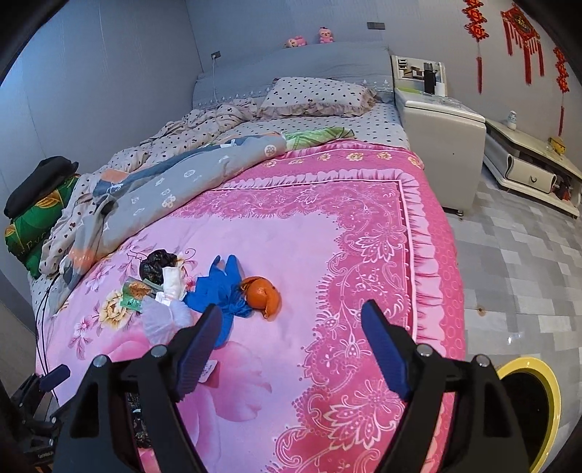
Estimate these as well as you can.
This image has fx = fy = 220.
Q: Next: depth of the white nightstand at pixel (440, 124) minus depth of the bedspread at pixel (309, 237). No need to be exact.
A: ~374 mm.
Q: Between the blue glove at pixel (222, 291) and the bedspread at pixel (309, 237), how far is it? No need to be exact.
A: ~170 mm.
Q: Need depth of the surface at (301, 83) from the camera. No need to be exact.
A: ~1338 mm.
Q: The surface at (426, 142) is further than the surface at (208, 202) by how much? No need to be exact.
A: ~280 mm.
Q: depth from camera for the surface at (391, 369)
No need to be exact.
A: ~74 mm.
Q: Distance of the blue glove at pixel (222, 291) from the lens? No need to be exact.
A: ~303 mm.
